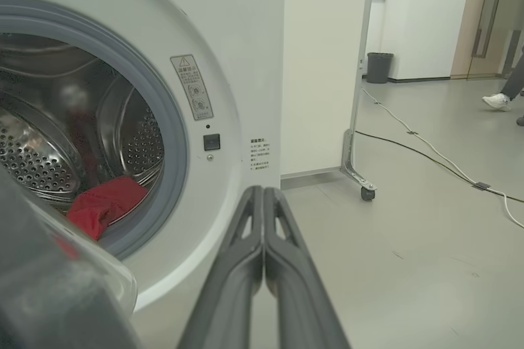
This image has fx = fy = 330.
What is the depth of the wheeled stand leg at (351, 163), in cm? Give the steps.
Actual size ≈ 24.5 cm
Endpoints: (343, 142), (367, 200)
Size in the image = √((367 − 343)² + (200 − 142)²) = 63 px
Distance from the camera = focal length × actual size / size in the image = 330 × 24.5 / 63 = 128.3 cm
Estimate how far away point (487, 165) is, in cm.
155.9
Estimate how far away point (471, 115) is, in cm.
237.6
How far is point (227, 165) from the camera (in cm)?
43.9
